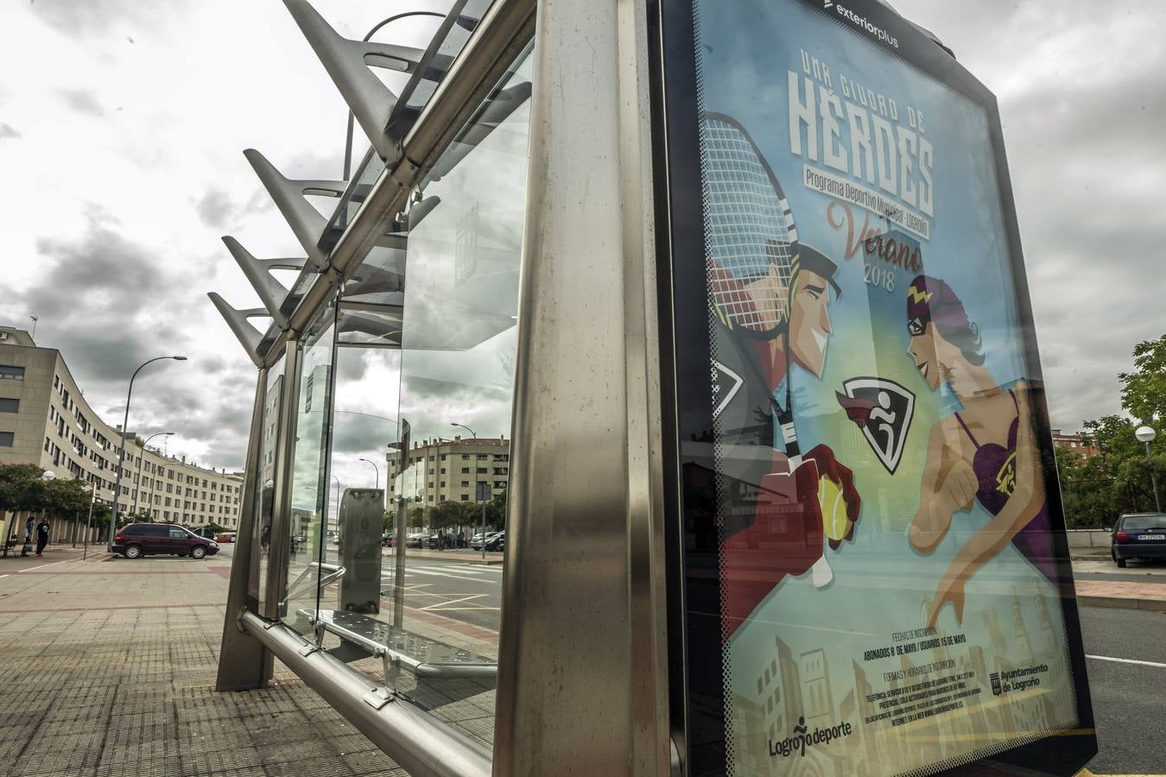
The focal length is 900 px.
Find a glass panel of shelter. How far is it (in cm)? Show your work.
Pixel: (428, 392)
Endpoints: (390, 685), (526, 52)
Span in pixels = √((526 - 390)² + (685 - 52)²) = 647 px
Physical span ≈ 231.3 cm
Distance = focal length · physical span / span in pixels = 900 · 231.3 / 647 = 321.7 cm
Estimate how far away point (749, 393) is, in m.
1.93
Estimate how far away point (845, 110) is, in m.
2.26
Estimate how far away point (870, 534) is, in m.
2.04
